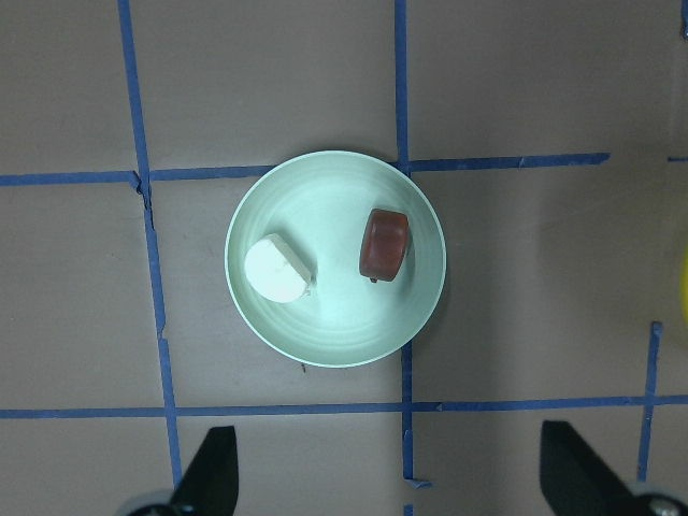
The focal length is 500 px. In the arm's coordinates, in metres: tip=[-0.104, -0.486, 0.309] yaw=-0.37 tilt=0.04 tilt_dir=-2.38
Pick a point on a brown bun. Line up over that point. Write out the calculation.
Brown bun: at (384, 243)
Spot straight below the gripper: (368, 276)
Offset right in the image ≈ 0.014 m
Offset up in the image ≈ 0.031 m
Image right, in the arm's axes = (cos(yaw), sin(yaw)) = (cos(-0.37), sin(-0.37)) = (0.932, -0.362)
Image up, in the arm's axes = (-sin(yaw), cos(yaw)) = (0.362, 0.932)
Move = offset right × image right + offset up × image up = 0.014 × (0.932, -0.362) + 0.031 × (0.362, 0.932) = (0.024, 0.024) m
Target = tip + move = (-0.104, -0.486) + (0.024, 0.024) = (-0.080, -0.462) m
Distance to move = √(0.024² + 0.024²) = 0.034 m
Lined up already (within 0.02 m)? 0.034 ≥ 0.02, so no
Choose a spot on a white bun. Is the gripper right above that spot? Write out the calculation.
White bun: at (277, 270)
Spot straight below the gripper: (368, 276)
Offset right in the image ≈ -0.080 m
Offset up in the image ≈ 0.009 m
Image right, in the arm's axes = (cos(yaw), sin(yaw)) = (cos(-0.37), sin(-0.37)) = (0.932, -0.362)
Image up, in the arm's axes = (-sin(yaw), cos(yaw)) = (0.362, 0.932)
Move = offset right × image right + offset up × image up = -0.080 × (0.932, -0.362) + 0.009 × (0.362, 0.932) = (-0.071, 0.037) m
Target = tip + move = (-0.104, -0.486) + (-0.071, 0.037) = (-0.175, -0.449) m
Distance to move = √((-0.071)² + 0.037²) = 0.080 m
Lined up (within 0.02 m)? 0.080 ≥ 0.02, so no
